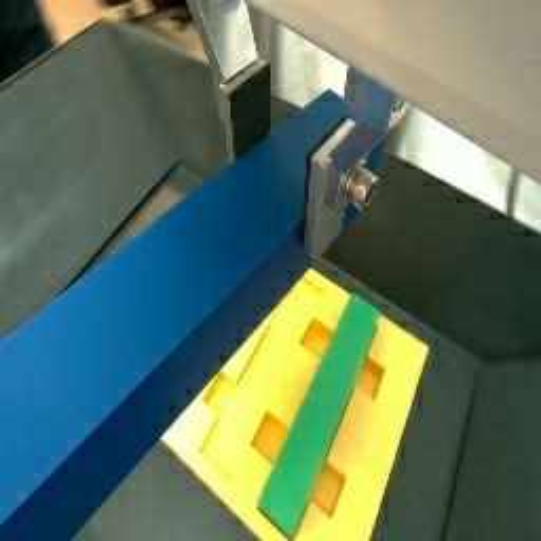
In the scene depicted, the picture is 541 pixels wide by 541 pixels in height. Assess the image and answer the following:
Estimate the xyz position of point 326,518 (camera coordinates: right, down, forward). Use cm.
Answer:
(5.9, 17.7, 31.0)

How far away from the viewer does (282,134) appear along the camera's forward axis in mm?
166

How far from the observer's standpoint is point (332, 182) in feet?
0.392

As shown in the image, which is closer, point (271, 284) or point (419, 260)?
point (271, 284)

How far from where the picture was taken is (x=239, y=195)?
143 mm

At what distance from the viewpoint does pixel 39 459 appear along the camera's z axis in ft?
0.283

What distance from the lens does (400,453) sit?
1.262ft

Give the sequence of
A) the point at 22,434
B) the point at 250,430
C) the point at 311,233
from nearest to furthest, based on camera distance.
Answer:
1. the point at 22,434
2. the point at 311,233
3. the point at 250,430

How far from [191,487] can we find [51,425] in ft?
1.049

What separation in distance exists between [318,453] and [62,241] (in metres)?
0.418

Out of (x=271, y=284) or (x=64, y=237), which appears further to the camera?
(x=64, y=237)

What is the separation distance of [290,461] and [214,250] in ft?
0.769

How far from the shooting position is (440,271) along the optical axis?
41.2cm

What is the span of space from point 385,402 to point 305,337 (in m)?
0.108

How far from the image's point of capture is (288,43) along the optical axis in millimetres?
530

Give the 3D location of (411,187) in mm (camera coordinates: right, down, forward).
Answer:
(173, -74, 387)

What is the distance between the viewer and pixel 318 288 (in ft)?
1.395

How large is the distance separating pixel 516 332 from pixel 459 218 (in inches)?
5.03

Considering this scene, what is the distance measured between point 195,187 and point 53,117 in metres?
0.220

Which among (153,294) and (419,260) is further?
(419,260)

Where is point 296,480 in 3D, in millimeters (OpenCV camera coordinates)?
(30, 145, 300)

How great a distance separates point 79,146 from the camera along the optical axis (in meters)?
0.500

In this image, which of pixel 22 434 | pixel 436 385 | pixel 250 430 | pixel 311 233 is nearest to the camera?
pixel 22 434
